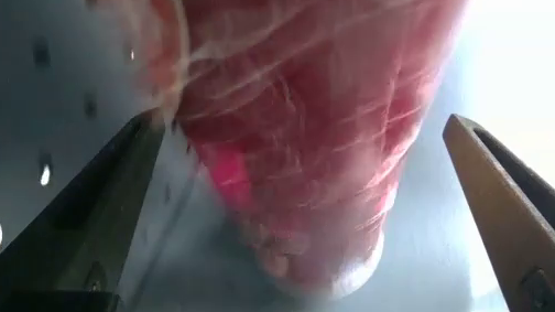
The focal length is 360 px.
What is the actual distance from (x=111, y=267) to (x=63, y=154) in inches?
2.04

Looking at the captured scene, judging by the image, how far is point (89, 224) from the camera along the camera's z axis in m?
0.078

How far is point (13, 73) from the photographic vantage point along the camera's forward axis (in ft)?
0.319

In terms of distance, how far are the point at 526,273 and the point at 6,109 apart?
13.9cm

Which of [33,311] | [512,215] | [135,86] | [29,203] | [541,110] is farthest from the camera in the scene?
[541,110]

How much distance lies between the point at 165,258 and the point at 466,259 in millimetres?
148

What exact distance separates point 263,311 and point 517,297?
11.2 cm

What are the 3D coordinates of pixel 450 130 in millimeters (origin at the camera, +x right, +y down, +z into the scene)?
(60, -9, 125)

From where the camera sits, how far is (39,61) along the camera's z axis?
103 mm

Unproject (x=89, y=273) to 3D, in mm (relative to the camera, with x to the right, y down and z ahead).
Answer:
(-40, 25, 77)

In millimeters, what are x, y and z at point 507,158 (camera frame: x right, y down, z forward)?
(64, 1, 100)

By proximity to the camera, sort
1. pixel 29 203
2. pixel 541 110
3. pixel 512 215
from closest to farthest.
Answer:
pixel 512 215 → pixel 29 203 → pixel 541 110

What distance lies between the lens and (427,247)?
0.179 m

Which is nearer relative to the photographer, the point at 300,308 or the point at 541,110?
the point at 300,308

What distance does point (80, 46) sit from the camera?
11.5cm

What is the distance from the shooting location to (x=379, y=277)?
0.573ft

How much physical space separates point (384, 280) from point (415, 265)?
0.017 metres

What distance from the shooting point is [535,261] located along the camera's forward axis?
0.081 m

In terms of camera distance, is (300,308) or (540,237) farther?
(300,308)

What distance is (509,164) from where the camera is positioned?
98mm

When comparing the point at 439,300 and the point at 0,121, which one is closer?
the point at 0,121

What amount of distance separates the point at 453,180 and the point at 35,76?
19.5 cm

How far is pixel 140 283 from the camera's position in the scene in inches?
7.05
